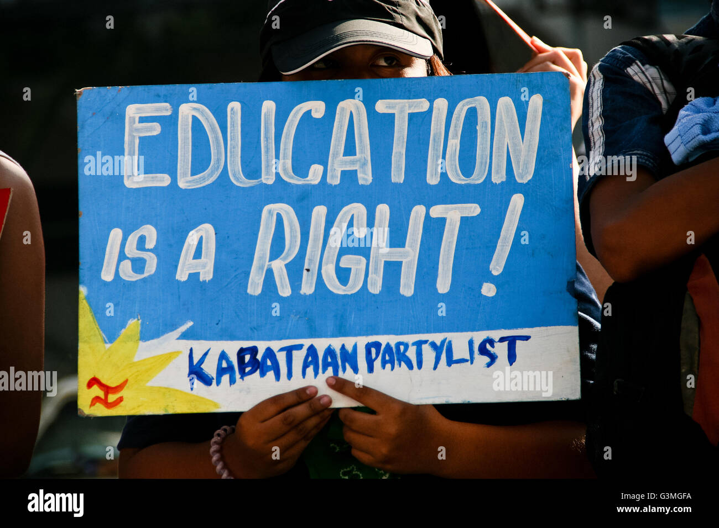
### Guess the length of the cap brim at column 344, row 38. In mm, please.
186

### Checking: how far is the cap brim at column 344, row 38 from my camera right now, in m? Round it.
1.34

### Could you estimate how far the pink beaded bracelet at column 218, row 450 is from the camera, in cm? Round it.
131

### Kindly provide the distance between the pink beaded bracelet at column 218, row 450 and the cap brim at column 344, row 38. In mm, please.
498

